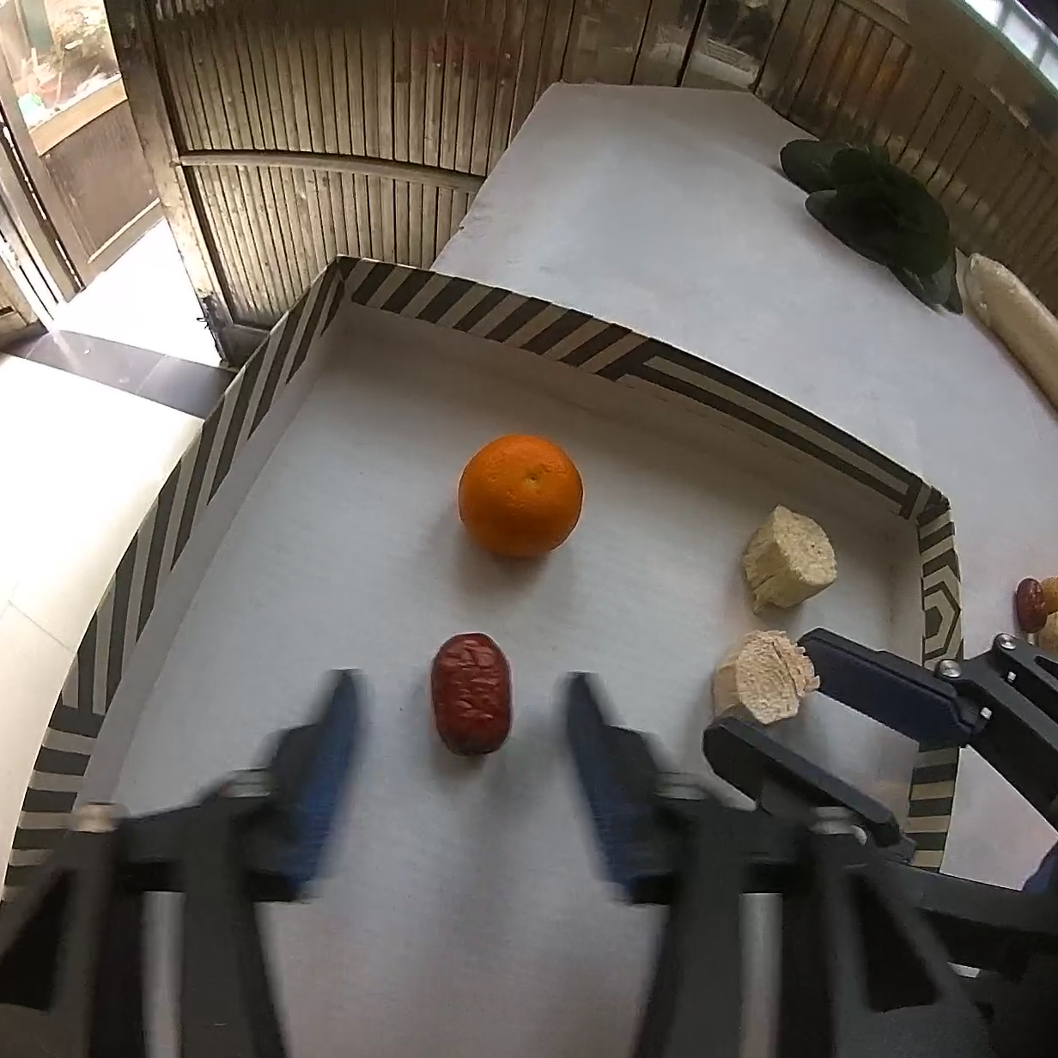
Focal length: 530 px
Grasp planning: width of the red date at pixel x=468, y=680, in millimeters? Use a full sentence.
Answer:
Measured across, the red date at pixel x=468, y=680 comes to 18 mm.
I need the length of the red date at pixel x=468, y=680. Use millimeters. Use a full sentence.
Answer:
At full length, the red date at pixel x=468, y=680 measures close to 28 mm.
I'd like to know the width of the small orange at pixel x=520, y=486. Use millimeters. Use a full sentence.
Answer:
In reality, the small orange at pixel x=520, y=486 is 31 mm wide.
Depth to the beige chunk at pixel x=788, y=556, please. Use millimeters. Use a full sentence.
Answer:
The beige chunk at pixel x=788, y=556 lies at roughly 129 mm from the camera.
need distance the red date at pixel x=468, y=680 to the striped tray at pixel x=563, y=335
Use millimeters. Use a full sentence.
Answer:
The striped tray at pixel x=563, y=335 lies at a distance from the red date at pixel x=468, y=680 of about 101 mm.
